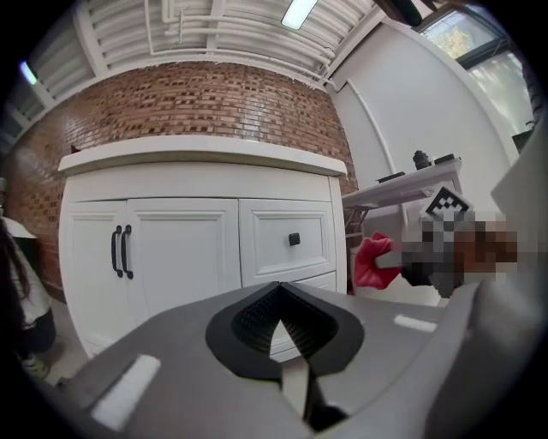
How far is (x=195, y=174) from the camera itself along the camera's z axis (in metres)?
0.274

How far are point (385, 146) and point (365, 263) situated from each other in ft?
4.076

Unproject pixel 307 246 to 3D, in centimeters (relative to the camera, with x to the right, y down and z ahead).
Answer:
(9.4, 7.9, 35.3)

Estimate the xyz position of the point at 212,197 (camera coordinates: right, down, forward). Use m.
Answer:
(-0.145, -0.049, 0.285)

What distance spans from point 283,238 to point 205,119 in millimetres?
1003

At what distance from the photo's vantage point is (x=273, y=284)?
0.100 m

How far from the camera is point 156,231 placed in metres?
0.232

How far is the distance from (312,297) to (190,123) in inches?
44.60

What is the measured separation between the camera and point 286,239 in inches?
13.14

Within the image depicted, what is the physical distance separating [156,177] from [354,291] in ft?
3.536

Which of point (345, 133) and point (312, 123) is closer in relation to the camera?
point (312, 123)

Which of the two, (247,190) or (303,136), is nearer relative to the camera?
(247,190)

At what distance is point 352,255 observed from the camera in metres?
0.730

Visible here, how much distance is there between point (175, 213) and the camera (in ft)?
0.822

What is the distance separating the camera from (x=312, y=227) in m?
0.364

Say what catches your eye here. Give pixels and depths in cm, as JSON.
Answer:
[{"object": "cabinet", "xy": [196, 249], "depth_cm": 25.9}, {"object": "cloth", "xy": [370, 262], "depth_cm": 20.1}]

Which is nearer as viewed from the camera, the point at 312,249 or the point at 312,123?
the point at 312,249

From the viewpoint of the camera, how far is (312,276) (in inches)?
13.51
